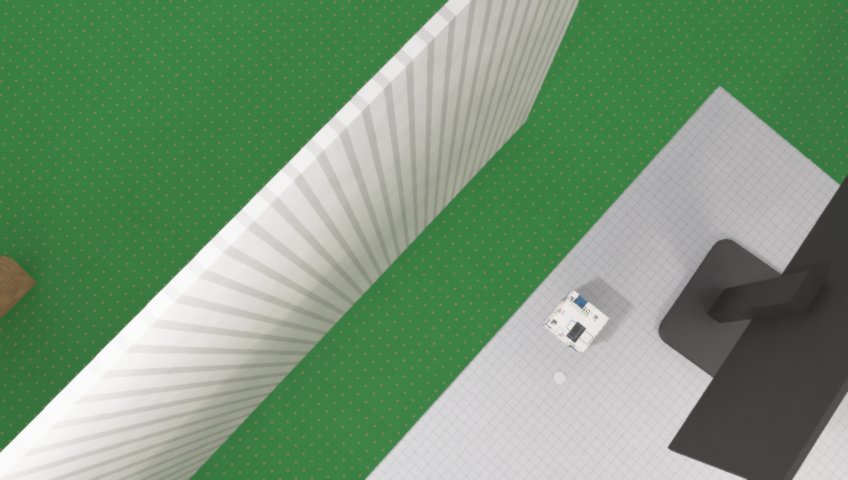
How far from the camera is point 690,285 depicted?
120.2 cm

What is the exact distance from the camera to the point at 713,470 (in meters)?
1.161

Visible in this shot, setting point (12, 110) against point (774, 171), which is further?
point (12, 110)

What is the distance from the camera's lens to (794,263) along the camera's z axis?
3.517 ft

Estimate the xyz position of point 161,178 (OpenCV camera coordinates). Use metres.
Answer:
(-0.801, -0.188, 2.107)

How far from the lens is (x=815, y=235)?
1070 millimetres

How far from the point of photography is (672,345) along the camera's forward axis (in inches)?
46.65

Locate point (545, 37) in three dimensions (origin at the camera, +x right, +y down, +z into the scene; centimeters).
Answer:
(24.9, -41.5, 141.5)

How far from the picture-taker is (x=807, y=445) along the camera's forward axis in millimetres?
727

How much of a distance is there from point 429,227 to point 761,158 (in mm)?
1030

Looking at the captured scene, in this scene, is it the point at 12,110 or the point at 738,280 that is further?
the point at 12,110

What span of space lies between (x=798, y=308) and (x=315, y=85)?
5.245ft

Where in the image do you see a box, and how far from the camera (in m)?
[576,321], 1.136 m

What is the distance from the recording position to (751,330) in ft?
3.447

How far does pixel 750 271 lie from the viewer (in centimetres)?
120.7

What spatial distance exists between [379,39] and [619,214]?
4.008 ft

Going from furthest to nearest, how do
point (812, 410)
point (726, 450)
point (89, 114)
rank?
point (89, 114) → point (726, 450) → point (812, 410)

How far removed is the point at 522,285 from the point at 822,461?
998 millimetres
